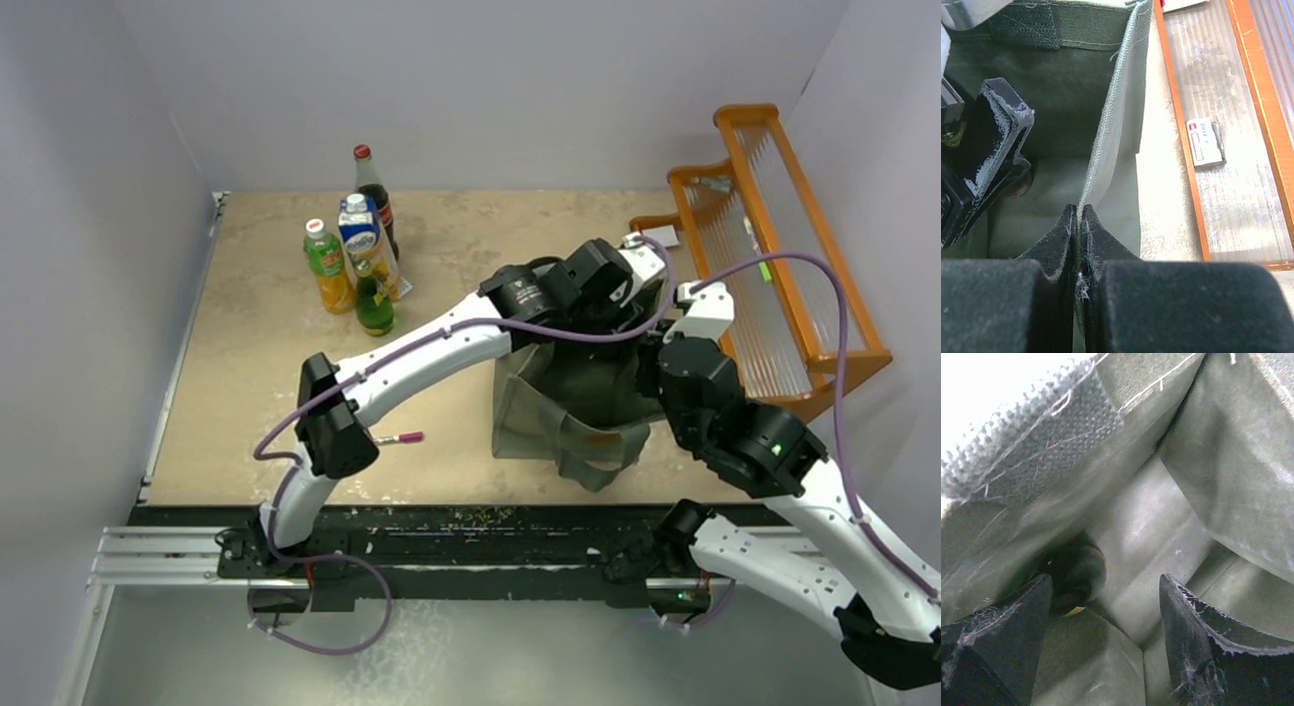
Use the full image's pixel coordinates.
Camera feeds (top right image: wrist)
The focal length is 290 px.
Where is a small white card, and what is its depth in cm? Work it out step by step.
Pixel: (1204, 139)
Edges: (1201, 118), (1210, 166)
Size in pixels = √((1210 - 1201)² + (166 - 118)²) = 49 px
Actual size ≈ 7.2 cm
Depth = focal length · actual size / size in pixels = 290 · 7.2 / 49 = 42.6 cm
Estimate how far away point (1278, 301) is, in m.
0.032
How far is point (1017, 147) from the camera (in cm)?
12.6
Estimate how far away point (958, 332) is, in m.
0.030
